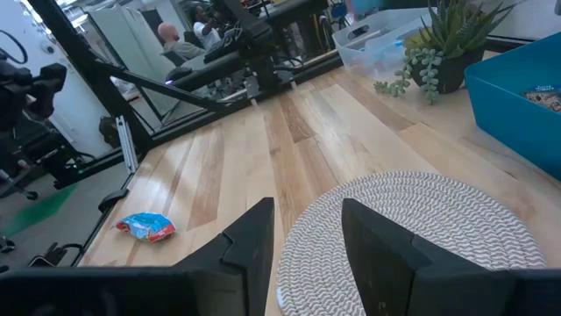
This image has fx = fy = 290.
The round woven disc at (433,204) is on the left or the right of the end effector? right
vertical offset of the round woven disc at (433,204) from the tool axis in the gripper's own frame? down 69 mm
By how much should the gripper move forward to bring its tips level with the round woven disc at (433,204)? 125 mm
